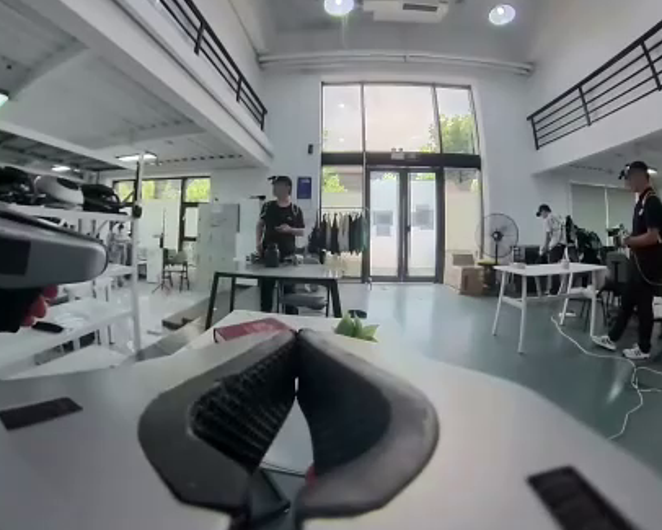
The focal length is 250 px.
What's the depth of the spot at [426, 326] in this frame?
Options: 3.03 m | 6.78 m | 4.53 m
3.03 m
What distance separates the spot at [201, 274] from the spot at [426, 234]?
Options: 4.80 m | 3.13 m | 7.36 m | 2.04 m
4.80 m
Can you estimate how far the spot at [105, 43] is from the spot at [439, 62]?
Options: 5.85 m | 2.67 m
5.85 m
